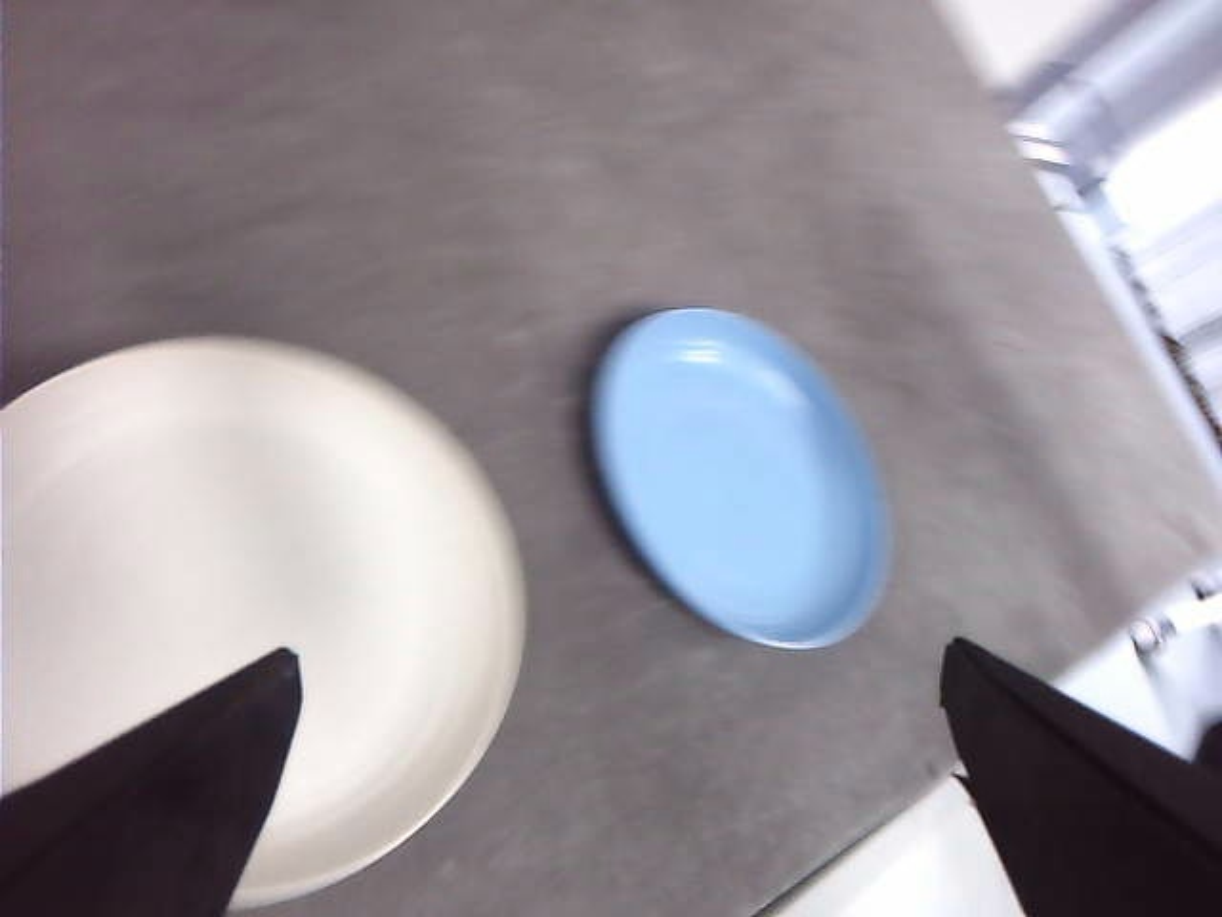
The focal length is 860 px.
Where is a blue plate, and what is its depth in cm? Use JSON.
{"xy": [739, 474], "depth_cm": 50.0}
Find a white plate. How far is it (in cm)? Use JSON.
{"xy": [228, 593], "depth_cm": 32.5}
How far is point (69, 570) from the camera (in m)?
0.300
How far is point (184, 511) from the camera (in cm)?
32.8
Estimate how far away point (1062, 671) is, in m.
0.615
